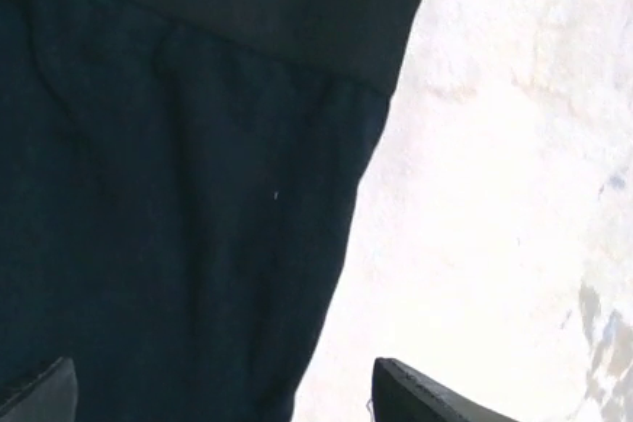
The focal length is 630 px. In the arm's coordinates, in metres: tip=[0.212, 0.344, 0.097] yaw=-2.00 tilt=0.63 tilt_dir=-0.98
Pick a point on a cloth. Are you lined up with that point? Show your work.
Cloth: pixel (73, 187)
Spot straight below the gripper: (136, 270)
Gap right in the image: about -0.020 m
Gap up in the image: about 0.030 m
Image right, in the arm's axes = (cos(yaw), sin(yaw)) = (cos(-2.00), sin(-2.00)) = (-0.416, -0.909)
Image up, in the arm's axes = (-sin(yaw), cos(yaw)) = (0.909, -0.416)
Move = gap right * image right + gap up * image up = -0.020 * (-0.416, -0.909) + 0.030 * (0.909, -0.416) = (0.036, 0.006) m
New position = tip + move = (0.212, 0.344) + (0.036, 0.006) = (0.248, 0.350) m
Distance to move = sqrt(0.036^2 + 0.006^2) = 0.036 m
Lined up (within 0.02 m)? 0.036 >= 0.02, so no
